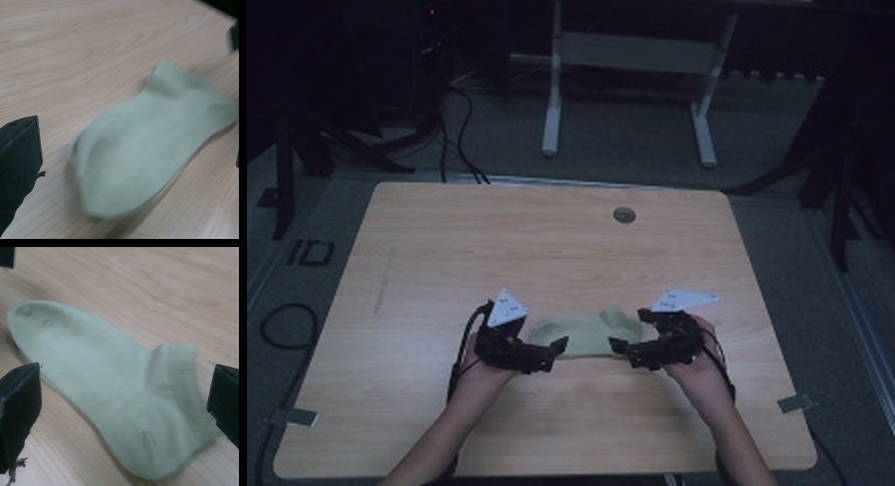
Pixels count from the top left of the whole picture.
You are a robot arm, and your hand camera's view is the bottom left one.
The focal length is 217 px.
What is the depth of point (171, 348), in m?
0.159
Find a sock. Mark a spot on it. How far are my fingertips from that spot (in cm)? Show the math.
Where the fingertips would meet: at (120, 378), depth ≈ 11.2 cm
Sock: at (107, 370), depth ≈ 18.7 cm
Forward = object depth - fingertip depth = 18.7 - 11.2 = 7.5 cm
Right of the fingertips ≈ -0.6 cm
Down from the fingertips ≈ -0.2 cm
Total distance = √(forward² + right² + down²) = √(7.5² + (-0.6)² + (-0.2)²) = 7.5 cm
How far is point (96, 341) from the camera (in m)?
0.195
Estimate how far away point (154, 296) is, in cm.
23.3
